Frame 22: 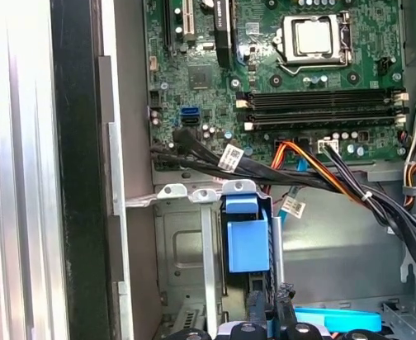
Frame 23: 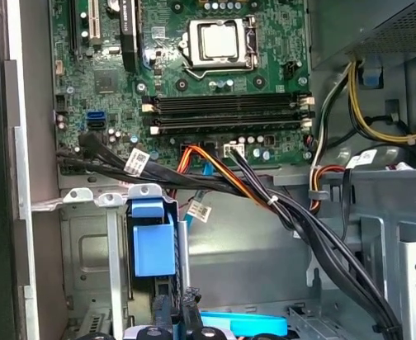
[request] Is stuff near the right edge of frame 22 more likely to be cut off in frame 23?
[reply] no
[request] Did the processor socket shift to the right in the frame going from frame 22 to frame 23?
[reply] no
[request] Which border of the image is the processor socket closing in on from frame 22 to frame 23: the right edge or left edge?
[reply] left edge
